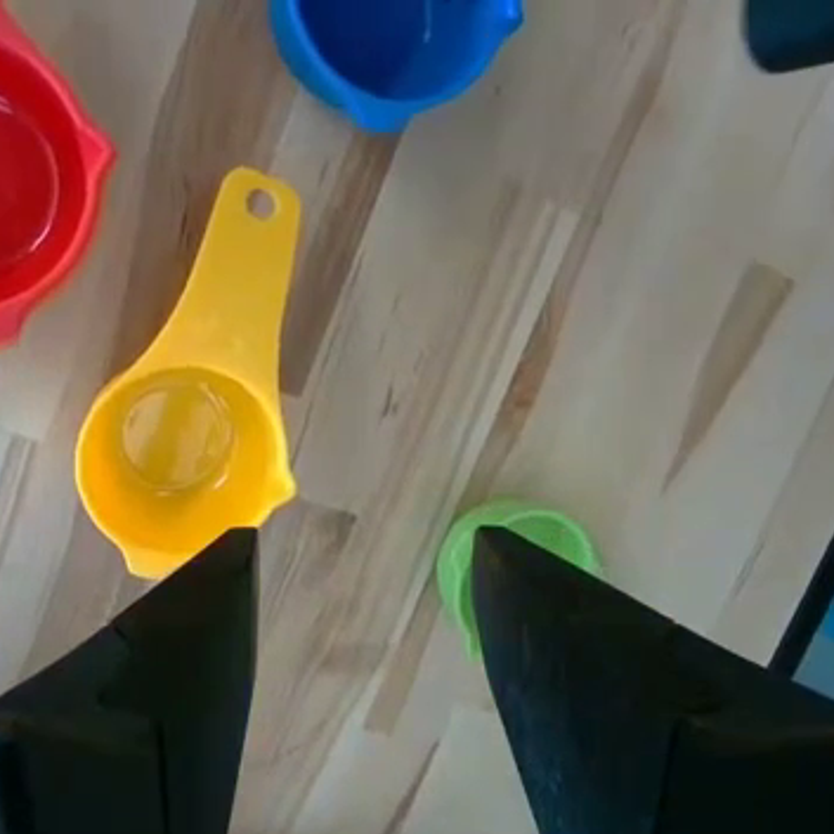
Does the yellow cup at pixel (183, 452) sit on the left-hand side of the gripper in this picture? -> Yes
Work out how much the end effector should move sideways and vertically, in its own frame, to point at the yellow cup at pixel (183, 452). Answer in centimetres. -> It's 5.8 cm left and 5.4 cm down.
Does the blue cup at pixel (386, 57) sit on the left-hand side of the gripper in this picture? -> No
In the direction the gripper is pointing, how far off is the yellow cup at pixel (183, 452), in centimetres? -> Estimated 18.1 cm.
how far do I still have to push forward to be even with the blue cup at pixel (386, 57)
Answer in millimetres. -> About 217 mm, forward only.
